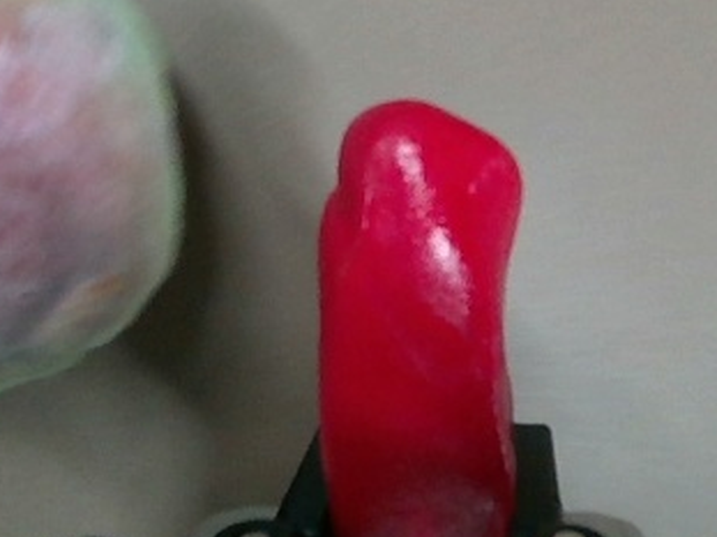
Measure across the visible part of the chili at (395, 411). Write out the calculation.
Real span ≈ 2.7 cm
Edge pixels: (319, 404), (509, 423)
Span in the image = √((509 - 319)² + (423 - 404)²) = 191 px
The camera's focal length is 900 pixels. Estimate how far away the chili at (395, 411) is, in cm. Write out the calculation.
Depth = focal length · real span / span in the image = 900 · 2.7 / 191 = 12.7 cm
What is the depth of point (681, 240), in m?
0.214
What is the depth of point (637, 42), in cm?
20.6
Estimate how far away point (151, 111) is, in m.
0.140
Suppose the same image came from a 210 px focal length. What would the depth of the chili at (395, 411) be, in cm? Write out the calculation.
Depth = focal length · real span / span in the image = 210 · 2.7 / 191 = 3.0 cm
